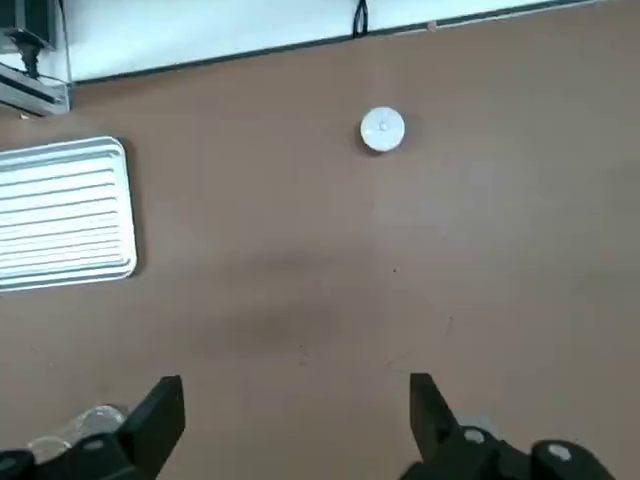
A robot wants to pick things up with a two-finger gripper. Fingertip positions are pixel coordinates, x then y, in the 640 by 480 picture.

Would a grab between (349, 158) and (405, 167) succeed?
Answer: No

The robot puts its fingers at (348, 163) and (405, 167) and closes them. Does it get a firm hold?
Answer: No

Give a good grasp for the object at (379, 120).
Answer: [[353, 131], [410, 137]]

